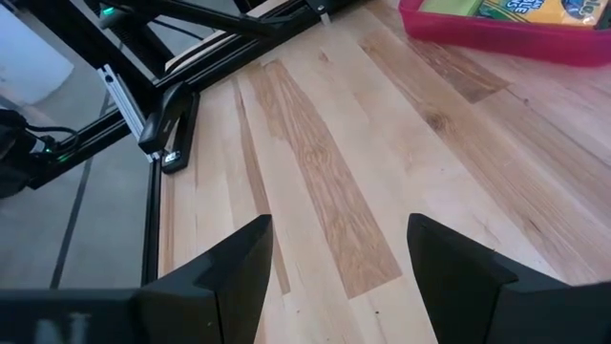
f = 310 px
1. How far from the camera would you say the point at column 579, row 237 is?
0.202 m
2. what's the real distance the point at column 516, row 245 to the point at column 49, row 73
4.074 m
3. Find the depth of the point at column 10, row 170.
0.491 m
4. Find the depth of the point at column 161, row 235.
0.360 m
5. Depth of the point at column 49, row 73 from the viewer?
3.044 m
6. Of the point at column 302, row 270 and the point at column 516, row 245, which has the smaller depth?
the point at column 516, row 245
7. the depth at the point at column 263, row 248?
0.089 m
